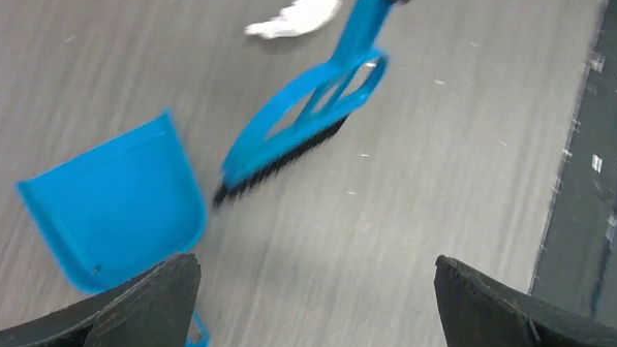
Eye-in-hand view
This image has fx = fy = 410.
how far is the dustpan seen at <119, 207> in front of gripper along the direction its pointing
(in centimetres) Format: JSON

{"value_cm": 13.1}

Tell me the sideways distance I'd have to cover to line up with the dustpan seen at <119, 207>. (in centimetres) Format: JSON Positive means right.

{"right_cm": -16.1}

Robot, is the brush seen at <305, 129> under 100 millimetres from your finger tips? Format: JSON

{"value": true}

